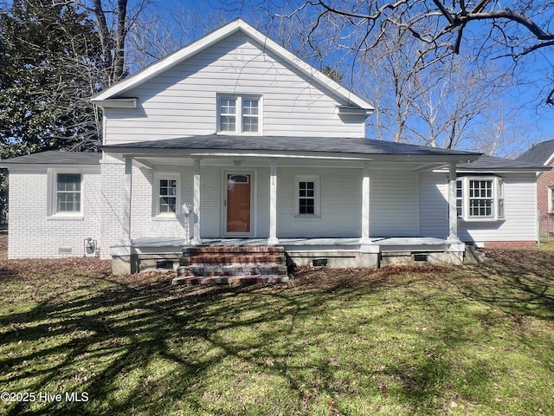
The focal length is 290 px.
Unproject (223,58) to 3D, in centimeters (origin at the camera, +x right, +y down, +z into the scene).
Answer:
(-190, -533, 1034)

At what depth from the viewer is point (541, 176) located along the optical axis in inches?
824

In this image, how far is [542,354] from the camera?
148 inches

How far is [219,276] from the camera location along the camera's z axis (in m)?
7.33

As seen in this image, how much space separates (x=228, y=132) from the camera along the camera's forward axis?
34.3 feet

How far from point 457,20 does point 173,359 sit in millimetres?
6945

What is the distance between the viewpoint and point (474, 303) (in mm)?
5578

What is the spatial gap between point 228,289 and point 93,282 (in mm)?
3505

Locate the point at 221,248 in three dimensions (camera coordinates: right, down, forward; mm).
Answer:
(-1552, 1119, 8047)

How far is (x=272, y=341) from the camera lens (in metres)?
4.07

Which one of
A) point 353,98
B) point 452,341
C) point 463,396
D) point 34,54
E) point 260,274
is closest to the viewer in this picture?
point 463,396

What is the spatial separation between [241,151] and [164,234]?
4340 millimetres

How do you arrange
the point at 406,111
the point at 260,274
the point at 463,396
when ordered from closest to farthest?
the point at 463,396 < the point at 260,274 < the point at 406,111

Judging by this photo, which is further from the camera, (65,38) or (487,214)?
(65,38)

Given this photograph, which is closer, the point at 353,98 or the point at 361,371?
the point at 361,371

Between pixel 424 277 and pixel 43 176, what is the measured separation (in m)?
12.6

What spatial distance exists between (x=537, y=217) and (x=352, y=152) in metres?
9.88

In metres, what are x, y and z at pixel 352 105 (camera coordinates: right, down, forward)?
(2.81, -3.80, 10.73)

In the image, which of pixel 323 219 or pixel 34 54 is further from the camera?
pixel 34 54

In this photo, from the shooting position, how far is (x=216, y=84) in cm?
1028

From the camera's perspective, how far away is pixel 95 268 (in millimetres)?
8586

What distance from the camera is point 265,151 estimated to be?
813 cm

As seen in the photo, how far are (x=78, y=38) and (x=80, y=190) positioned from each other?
1255 cm
